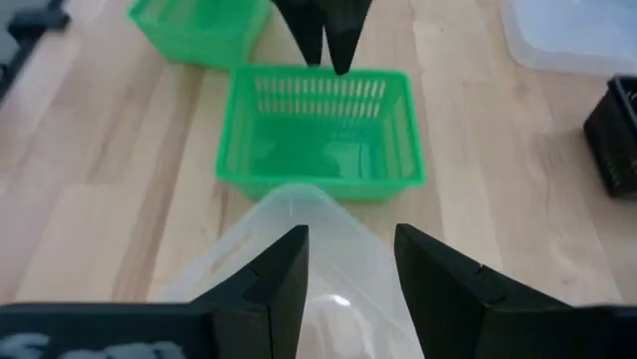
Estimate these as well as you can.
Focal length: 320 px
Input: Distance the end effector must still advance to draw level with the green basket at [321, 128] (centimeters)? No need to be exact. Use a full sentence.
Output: Measured along the approach axis, the fingertips are short of the green basket at [321, 128] by 22 cm.
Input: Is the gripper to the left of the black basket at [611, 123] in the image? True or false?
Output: true
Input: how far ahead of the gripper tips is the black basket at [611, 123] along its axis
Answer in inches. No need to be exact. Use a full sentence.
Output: For the fingertips to be even with the black basket at [611, 123], the arm must advance 8 in.
